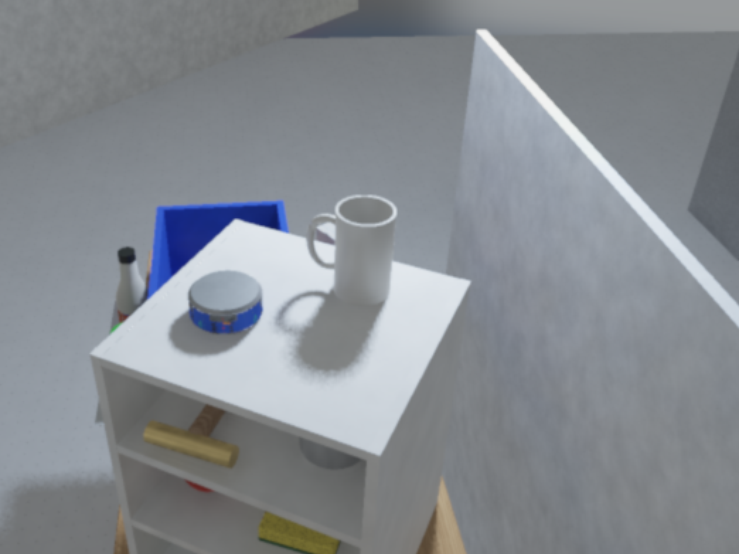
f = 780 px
Query: Looking at this photo, would you say pixel (106,516) is nearer to the camera than the mug at (360,248)? True or false?
Result: false
Query: At what distance from the camera does pixel (558,549) appear (metres)? Round it. Tell me briefly.
Result: The image puts pixel (558,549) at a depth of 1.34 metres.
Query: Is pixel (163,350) more in the foreground than pixel (456,505)? True or false?
Result: true
Query: Say how far the can at (225,302) is from the mug at (360,248). I need it in metres. Round it. Use a full sentence.
Result: The vector from the can at (225,302) to the mug at (360,248) has a length of 0.16 metres.
Query: the can at (225,302) further from lens than pixel (149,500)
True or false?
Result: false
Query: Check whether the distance from the camera to pixel (375,427) exceeds 0.4 metres. True or false?
Result: true
